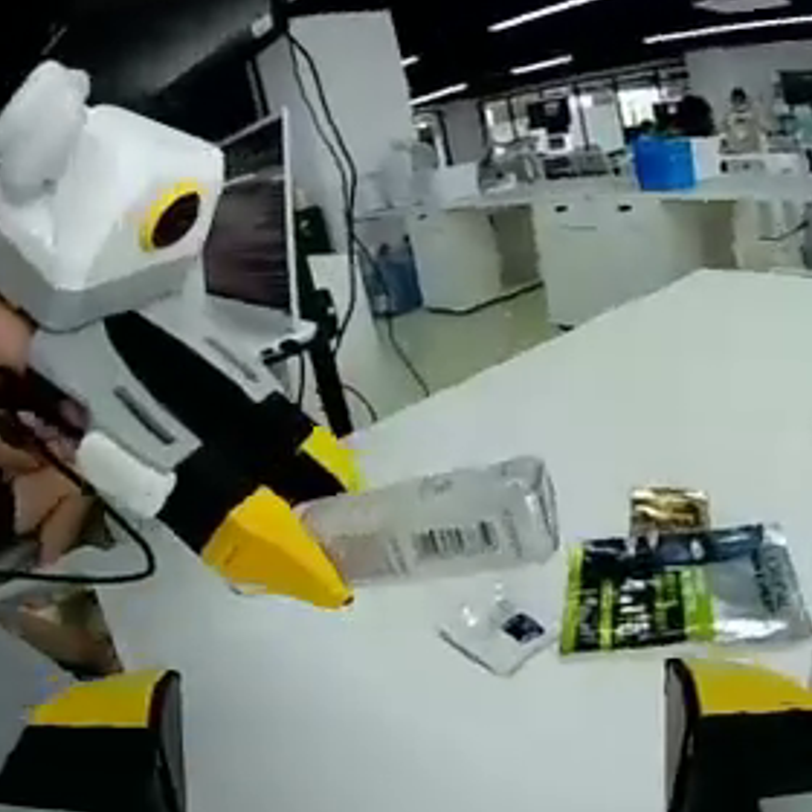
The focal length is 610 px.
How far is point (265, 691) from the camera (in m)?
0.35
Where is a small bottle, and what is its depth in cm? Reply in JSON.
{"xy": [491, 517], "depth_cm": 17.6}
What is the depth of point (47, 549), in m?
1.31
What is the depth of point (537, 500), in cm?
17.3
